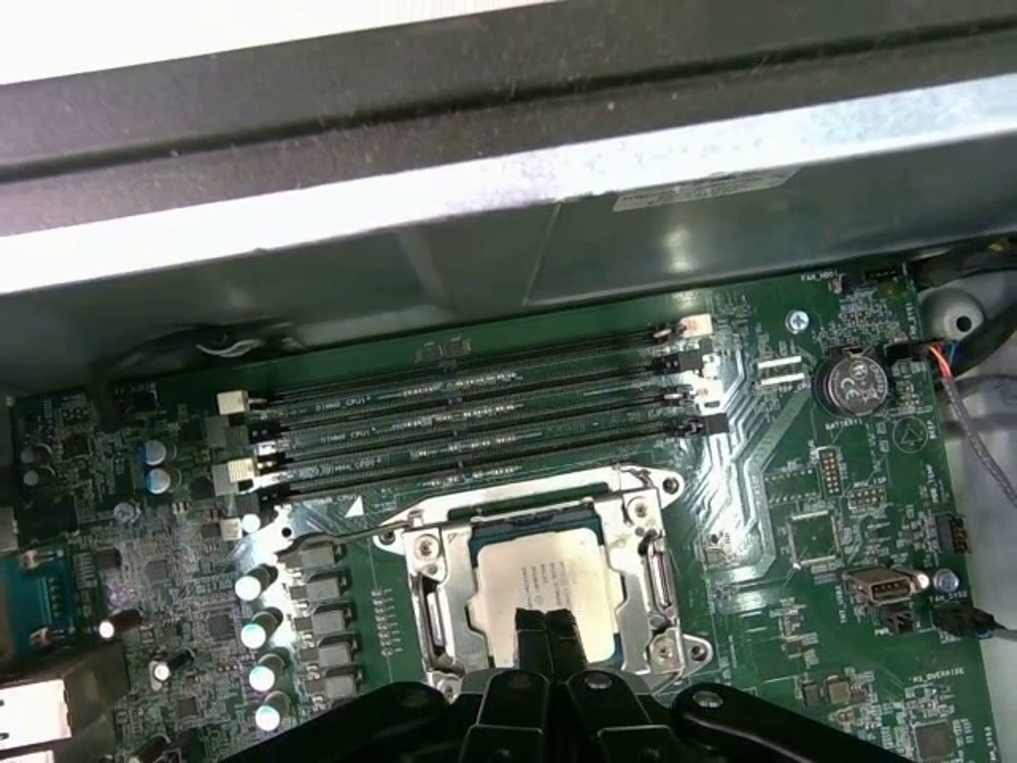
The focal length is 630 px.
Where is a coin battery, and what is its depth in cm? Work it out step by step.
Location: (852, 383)
Edge pixels: (815, 385), (889, 385)
Size in pixels = 889 - 815 = 74 px
Physical size ≈ 2.4 cm
Depth = focal length × physical size / size in pixels = 630 × 2.4 / 74 = 20.4 cm
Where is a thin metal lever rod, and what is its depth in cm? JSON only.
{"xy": [653, 566], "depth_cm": 20.1}
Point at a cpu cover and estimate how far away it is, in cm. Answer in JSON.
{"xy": [426, 592], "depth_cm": 20.2}
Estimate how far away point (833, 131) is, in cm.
6.0
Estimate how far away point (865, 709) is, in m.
0.209
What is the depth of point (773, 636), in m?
0.208
